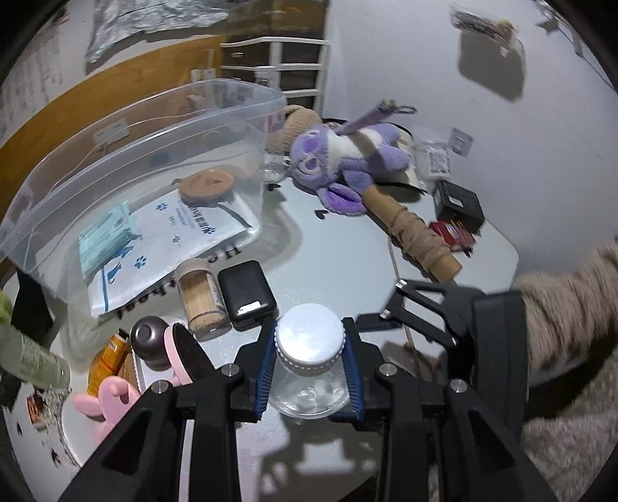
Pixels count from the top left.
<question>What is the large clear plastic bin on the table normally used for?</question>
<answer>Storing and organizing items</answer>
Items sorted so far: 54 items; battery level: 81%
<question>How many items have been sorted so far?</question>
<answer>So far, 54 items have been sorted.</answer>
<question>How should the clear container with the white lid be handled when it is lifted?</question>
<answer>Grip it firmly but gently around its sides and keep it upright.</answer>
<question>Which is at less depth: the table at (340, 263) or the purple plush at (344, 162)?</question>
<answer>table</answer>
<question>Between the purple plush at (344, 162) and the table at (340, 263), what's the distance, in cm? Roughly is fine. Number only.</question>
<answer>19</answer>
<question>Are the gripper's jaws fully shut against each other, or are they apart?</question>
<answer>Apart, around the white-lidded container</answer>
